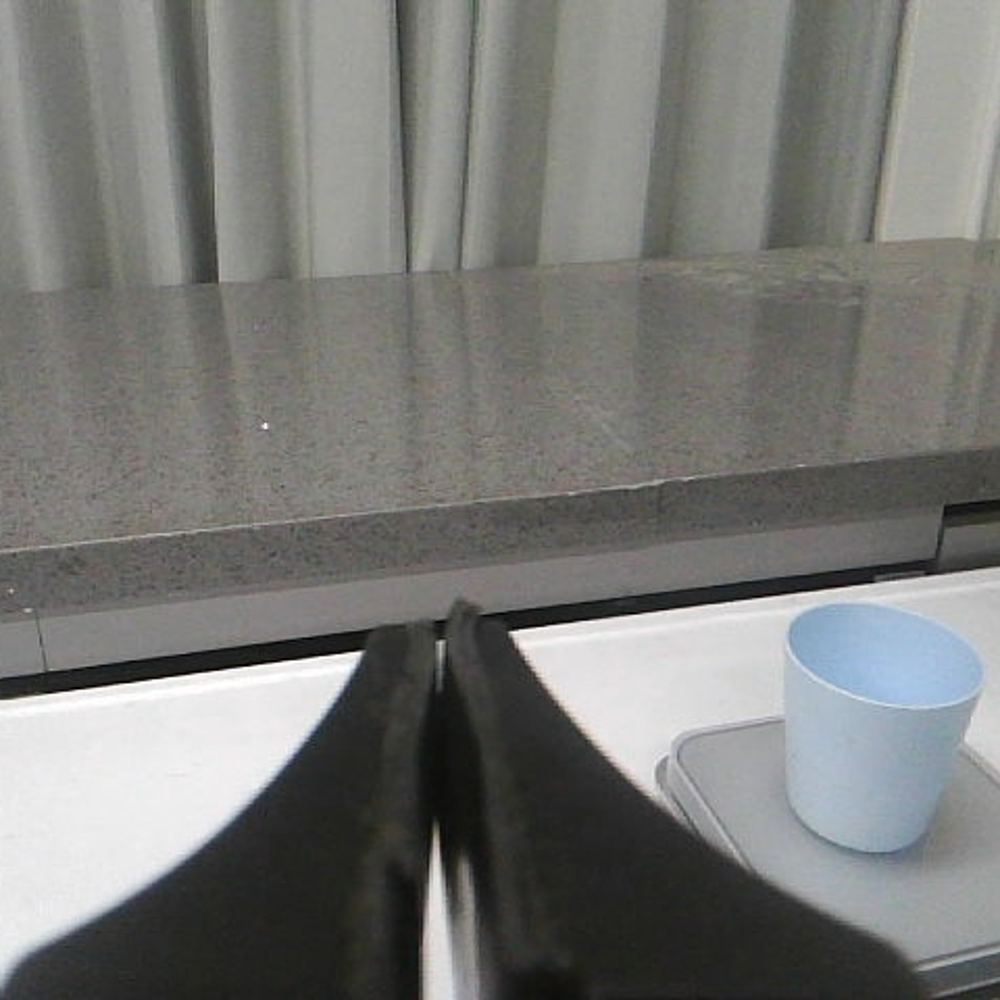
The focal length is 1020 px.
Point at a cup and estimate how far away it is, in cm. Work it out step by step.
Location: (882, 682)
Edge pixels: (822, 833), (902, 612)
Size in pixels = sqrt((902 - 822)**2 + (833 - 612)**2) = 235 px
Real size ~ 10.0 cm
Depth = focal length * real size / size in pixels = 1020 * 10.0 / 235 = 43.4 cm
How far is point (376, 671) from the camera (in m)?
0.107
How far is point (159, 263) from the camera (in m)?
1.137
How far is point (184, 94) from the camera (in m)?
1.086
